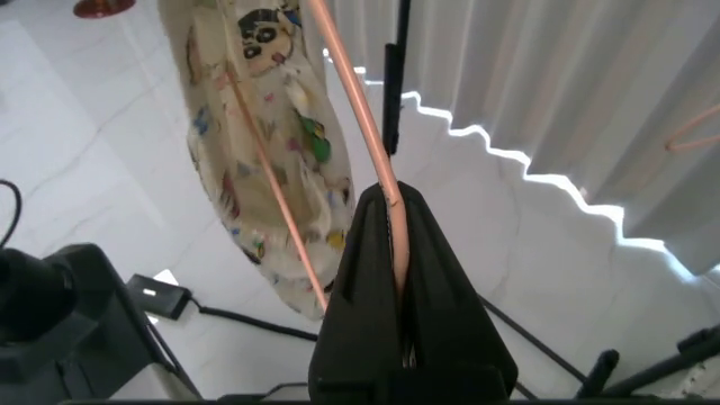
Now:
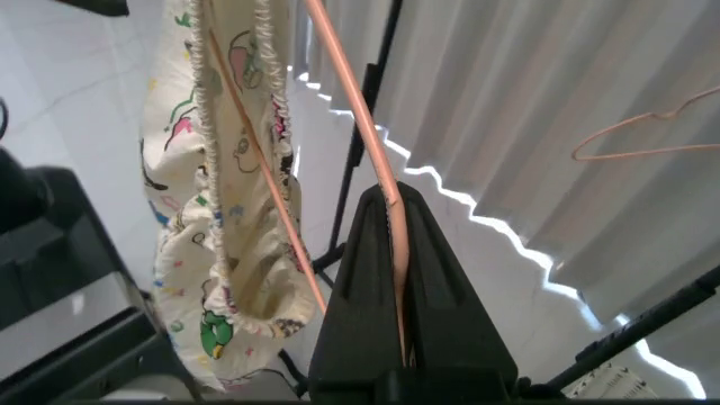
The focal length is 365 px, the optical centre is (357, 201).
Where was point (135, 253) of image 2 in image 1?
[193, 270]
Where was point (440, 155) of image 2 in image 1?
[486, 114]
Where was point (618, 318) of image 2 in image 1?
[716, 269]
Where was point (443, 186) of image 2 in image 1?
[492, 145]
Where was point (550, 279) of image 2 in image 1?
[626, 234]
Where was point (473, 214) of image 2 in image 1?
[527, 172]
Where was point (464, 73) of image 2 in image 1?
[499, 18]
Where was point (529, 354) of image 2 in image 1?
[611, 320]
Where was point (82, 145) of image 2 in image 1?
[127, 170]
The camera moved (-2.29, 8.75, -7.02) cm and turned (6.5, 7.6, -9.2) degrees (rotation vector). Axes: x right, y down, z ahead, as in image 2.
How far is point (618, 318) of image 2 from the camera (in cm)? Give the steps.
Match in image 1: (716, 269)
Lens distortion: too large to triangulate
Depth by eye ≈ 125.1 cm
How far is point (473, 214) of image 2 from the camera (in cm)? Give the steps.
Match in image 1: (527, 172)
Lens distortion: small
Without the rotation = (527, 172) rotated by (-6.5, -7.6, 9.2) degrees = (471, 236)
Parallax in y = 236 - 214 = 22 px
Pixels from centre = 236 - 201 = 35 px
Depth = (focal length × move down - pixels from centre × move ahead) / parallax = (365 × 8.75 - 35 × (-7.02)) / 22 = (3193.75 - (-245.7)) / 22 = 3439.45 / 22 = 156.3 cm
